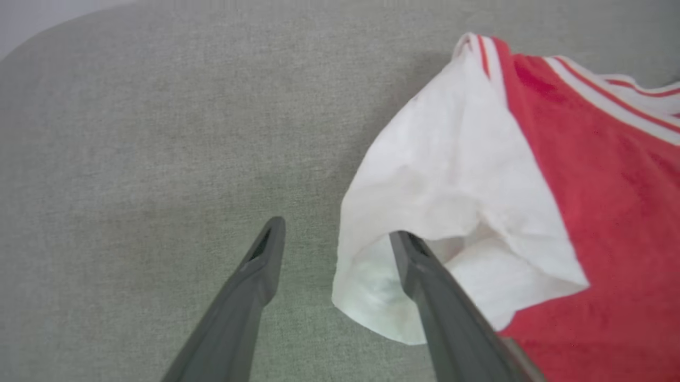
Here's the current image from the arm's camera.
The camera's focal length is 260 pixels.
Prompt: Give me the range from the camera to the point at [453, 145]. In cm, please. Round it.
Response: About 13 centimeters

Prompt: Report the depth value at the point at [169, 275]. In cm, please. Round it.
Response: About 14 centimeters

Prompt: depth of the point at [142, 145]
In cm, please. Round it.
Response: About 16 centimeters

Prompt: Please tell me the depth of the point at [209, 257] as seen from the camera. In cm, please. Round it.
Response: About 14 centimeters

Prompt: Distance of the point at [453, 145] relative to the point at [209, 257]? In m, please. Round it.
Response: About 0.14 meters

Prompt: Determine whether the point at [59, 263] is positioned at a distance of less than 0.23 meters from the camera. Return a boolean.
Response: True

